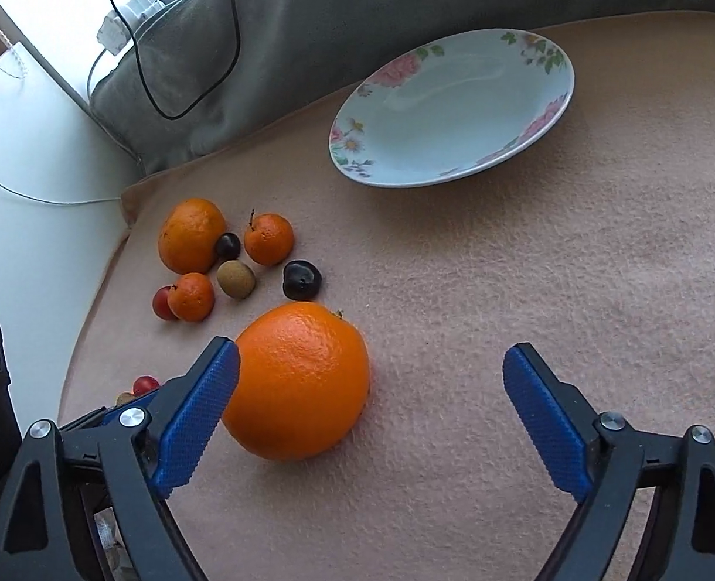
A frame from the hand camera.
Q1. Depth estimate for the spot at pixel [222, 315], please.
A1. about 26.3 centimetres

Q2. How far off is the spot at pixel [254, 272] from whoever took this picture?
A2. about 26.9 centimetres

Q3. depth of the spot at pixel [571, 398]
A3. about 7.6 centimetres

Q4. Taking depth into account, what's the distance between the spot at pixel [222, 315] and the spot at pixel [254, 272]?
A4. about 4.2 centimetres

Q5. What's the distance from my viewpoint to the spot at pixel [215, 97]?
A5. about 34.2 centimetres

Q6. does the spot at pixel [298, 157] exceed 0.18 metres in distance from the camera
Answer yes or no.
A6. yes

